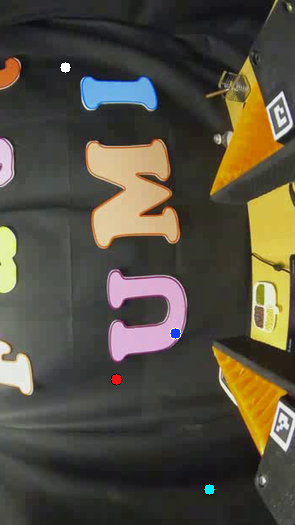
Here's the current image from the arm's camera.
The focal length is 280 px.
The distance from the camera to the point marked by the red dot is 86.0 centimeters.
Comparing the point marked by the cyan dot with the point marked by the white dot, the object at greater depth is the point marked by the white dot.
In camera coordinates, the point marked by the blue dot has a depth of 87.8 centimeters.
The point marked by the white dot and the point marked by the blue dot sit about 105.7 centimeters from each other.
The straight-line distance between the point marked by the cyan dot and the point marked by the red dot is 53.3 centimeters.
